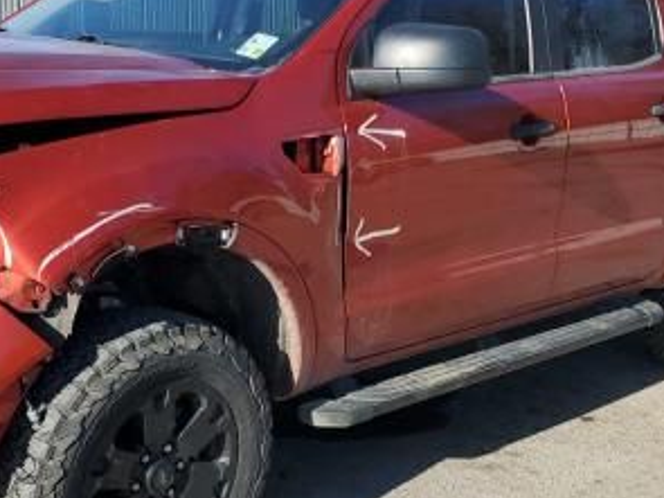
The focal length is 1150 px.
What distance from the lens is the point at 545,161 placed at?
423 cm

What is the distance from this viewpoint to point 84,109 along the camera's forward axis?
2.83 metres

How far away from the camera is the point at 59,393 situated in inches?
111

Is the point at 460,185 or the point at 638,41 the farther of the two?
the point at 638,41

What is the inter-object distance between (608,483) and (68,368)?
2.38m

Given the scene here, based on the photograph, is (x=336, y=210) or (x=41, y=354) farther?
(x=336, y=210)

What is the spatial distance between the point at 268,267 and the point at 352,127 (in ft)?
1.69

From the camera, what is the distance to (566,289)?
460cm

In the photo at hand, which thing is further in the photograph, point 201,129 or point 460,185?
point 460,185

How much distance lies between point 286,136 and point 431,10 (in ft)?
3.09

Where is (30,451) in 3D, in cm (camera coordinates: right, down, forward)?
(-75, 50, 280)

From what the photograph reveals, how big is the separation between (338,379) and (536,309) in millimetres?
1064

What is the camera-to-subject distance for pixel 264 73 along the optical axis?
332 centimetres

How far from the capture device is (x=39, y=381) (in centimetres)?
285

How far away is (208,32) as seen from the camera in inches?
146

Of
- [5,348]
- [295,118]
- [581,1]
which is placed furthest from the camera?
[581,1]

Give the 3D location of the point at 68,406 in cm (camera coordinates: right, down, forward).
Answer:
(-65, 39, 281)

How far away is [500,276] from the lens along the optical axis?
4.16 meters

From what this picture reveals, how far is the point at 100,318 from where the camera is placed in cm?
300

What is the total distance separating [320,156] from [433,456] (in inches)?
65.0

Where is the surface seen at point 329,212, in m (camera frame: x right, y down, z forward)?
(-0.01, -0.11, 3.39)

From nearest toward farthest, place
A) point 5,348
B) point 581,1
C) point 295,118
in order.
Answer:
1. point 5,348
2. point 295,118
3. point 581,1

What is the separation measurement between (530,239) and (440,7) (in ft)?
2.97
